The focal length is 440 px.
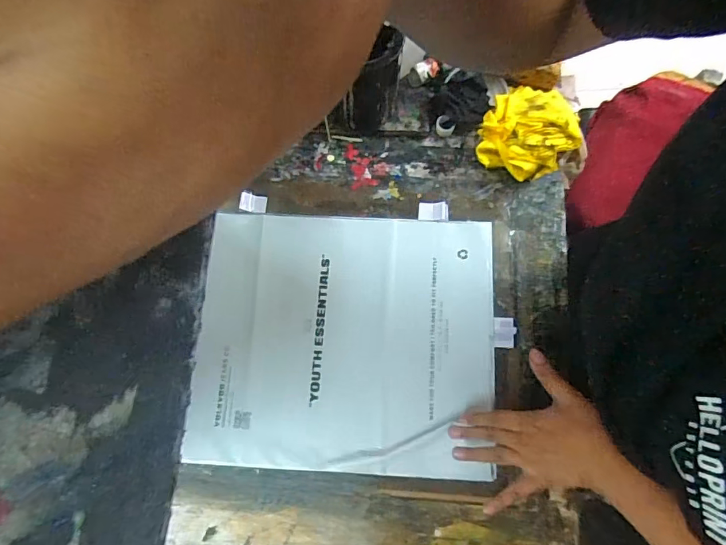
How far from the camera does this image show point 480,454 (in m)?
0.531

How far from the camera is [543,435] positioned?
19.52 inches

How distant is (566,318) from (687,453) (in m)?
0.373

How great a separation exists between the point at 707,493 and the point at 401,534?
0.408 meters

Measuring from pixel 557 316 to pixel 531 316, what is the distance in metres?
0.034

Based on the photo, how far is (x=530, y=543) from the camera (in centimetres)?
54.5

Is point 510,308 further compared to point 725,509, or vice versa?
point 510,308

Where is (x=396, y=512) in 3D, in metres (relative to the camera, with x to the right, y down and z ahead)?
(0.042, 0.301, 0.558)

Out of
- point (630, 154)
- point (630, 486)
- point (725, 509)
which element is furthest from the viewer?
point (630, 154)

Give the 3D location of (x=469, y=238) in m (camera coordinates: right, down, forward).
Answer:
(0.151, -0.048, 0.633)

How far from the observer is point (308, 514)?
0.555 m

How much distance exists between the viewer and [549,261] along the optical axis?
0.630m

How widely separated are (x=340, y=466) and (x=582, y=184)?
0.745m

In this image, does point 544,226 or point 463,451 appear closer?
point 463,451

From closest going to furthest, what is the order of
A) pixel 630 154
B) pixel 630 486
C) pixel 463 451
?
pixel 630 486 → pixel 463 451 → pixel 630 154

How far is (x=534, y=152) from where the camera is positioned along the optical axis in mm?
609

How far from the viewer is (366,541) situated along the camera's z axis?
55.0 cm

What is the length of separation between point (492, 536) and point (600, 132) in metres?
0.759

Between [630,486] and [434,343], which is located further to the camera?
[434,343]

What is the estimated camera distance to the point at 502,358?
59.8 centimetres

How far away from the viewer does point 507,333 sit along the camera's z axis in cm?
59.9

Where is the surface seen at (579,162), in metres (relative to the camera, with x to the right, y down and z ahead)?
(0.365, -0.186, 0.751)

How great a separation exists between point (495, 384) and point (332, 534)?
0.278 metres
